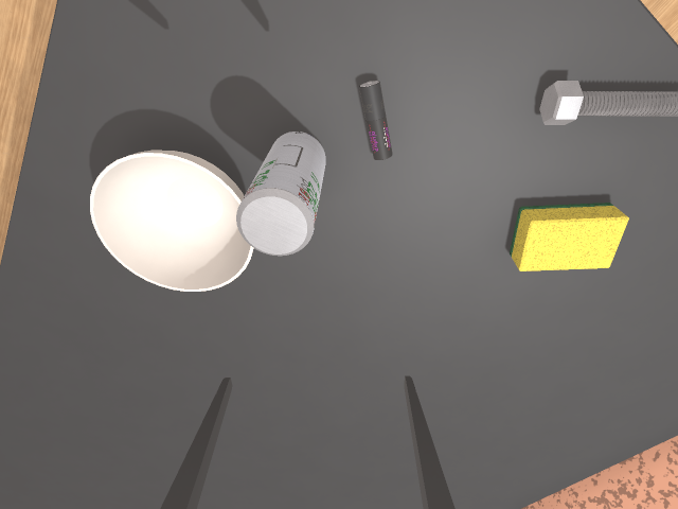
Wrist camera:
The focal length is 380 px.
Behind the can seen at (284, 196), at a greater camera distance, sits the battery seen at (376, 120), by 8.2 centimetres.
A string stretched from the bolt seen at (576, 102) to the can seen at (284, 196) would measure 24.9 centimetres.
Measured from the camera, the sponge seen at (567, 237) is 36.9 centimetres away.
The distance from the camera to pixel (287, 280) is 45.5 centimetres.
As far as I can tell, the bowl seen at (171, 220) is 40.9 centimetres from the camera.
Of the pair pixel (75, 477) and the bolt seen at (576, 102), the one farther out is pixel (75, 477).
The distance between the lens and pixel (489, 322) is 48.2 centimetres.
In camera coordinates, pixel (257, 222) has a depth of 25.7 centimetres.
